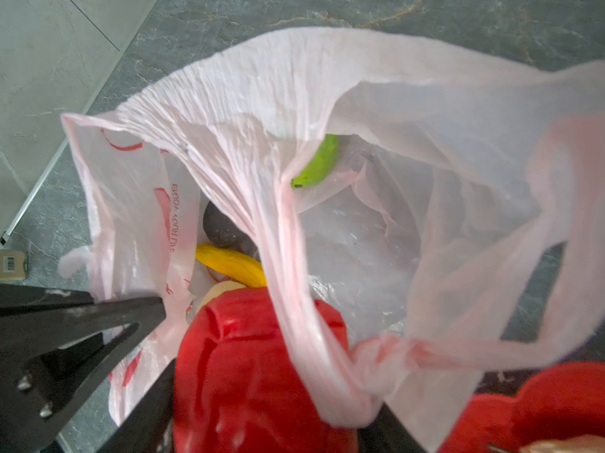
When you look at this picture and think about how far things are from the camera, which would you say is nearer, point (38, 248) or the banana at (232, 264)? banana at (232, 264)
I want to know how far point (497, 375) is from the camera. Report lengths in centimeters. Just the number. 24.6
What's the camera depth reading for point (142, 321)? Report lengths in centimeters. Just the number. 13.0
